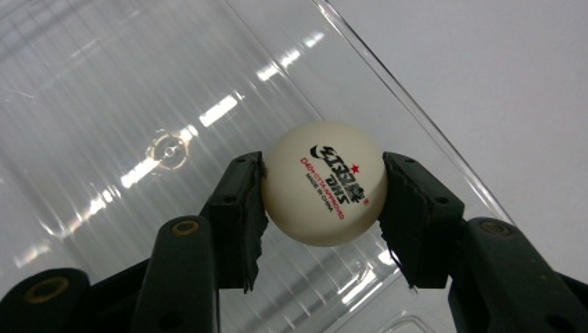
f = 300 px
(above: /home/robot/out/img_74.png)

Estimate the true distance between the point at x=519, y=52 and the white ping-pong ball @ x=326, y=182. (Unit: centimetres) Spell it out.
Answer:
eighteen centimetres
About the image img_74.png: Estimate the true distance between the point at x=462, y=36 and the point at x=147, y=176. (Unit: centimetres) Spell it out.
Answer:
twenty centimetres
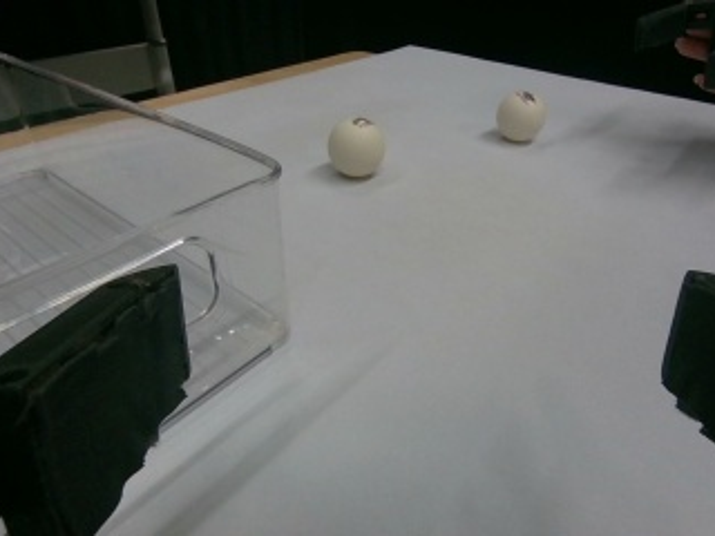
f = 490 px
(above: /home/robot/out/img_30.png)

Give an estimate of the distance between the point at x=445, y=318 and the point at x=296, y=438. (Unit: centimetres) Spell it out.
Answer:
nine centimetres
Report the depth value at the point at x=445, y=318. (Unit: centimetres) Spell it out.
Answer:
twenty-three centimetres
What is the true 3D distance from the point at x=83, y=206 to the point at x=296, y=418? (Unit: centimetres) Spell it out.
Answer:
twenty-one centimetres
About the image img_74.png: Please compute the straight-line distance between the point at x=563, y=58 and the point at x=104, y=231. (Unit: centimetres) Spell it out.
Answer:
twenty-eight centimetres
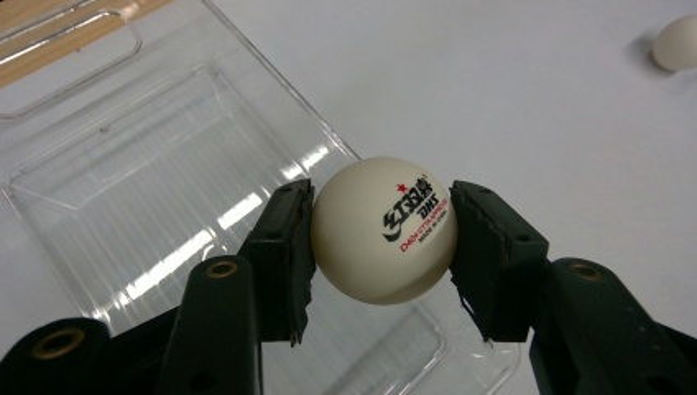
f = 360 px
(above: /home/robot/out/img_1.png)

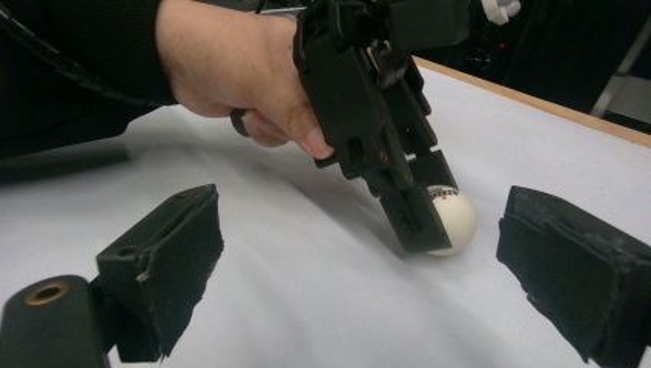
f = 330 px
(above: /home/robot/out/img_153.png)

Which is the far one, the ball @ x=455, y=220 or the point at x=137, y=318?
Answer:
the ball @ x=455, y=220
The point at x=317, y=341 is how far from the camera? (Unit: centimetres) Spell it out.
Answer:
fifteen centimetres
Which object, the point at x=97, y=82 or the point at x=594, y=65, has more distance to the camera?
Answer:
the point at x=594, y=65
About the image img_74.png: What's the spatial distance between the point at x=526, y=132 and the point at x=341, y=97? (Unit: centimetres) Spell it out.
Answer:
eleven centimetres
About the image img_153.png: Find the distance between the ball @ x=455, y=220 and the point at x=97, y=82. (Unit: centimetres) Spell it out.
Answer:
twenty-two centimetres
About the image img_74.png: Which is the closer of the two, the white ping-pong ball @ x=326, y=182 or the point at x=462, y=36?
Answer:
the white ping-pong ball @ x=326, y=182
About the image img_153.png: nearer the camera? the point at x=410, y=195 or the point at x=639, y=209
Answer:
the point at x=410, y=195
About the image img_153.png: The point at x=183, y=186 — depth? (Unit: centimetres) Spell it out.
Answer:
twenty-four centimetres
